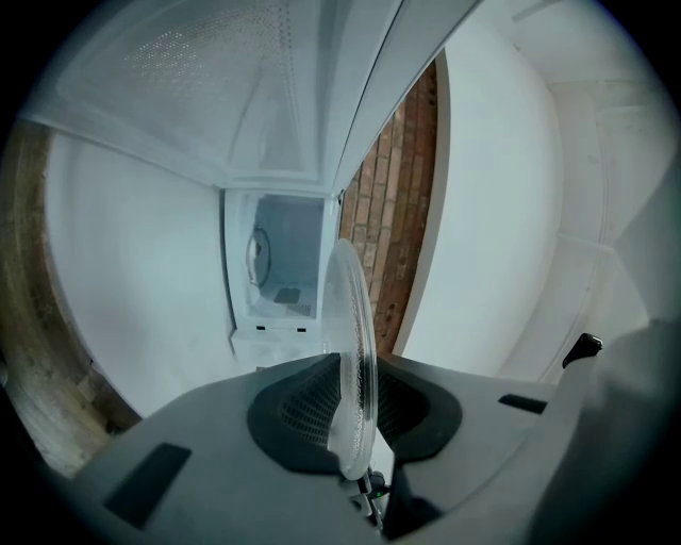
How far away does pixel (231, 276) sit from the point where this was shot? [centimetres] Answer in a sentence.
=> The estimated depth of pixel (231, 276) from the camera is 33.5 centimetres.
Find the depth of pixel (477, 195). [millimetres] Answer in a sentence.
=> Pixel (477, 195) is at a depth of 577 millimetres.
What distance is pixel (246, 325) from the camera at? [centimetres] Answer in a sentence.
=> Pixel (246, 325) is at a depth of 35.5 centimetres.
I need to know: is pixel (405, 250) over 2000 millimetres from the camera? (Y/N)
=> N
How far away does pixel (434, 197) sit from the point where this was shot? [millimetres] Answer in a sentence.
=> Pixel (434, 197) appears at a camera distance of 602 millimetres.
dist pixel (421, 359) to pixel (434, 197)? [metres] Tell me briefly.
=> Straight-line distance, pixel (421, 359) to pixel (434, 197): 0.874 metres.
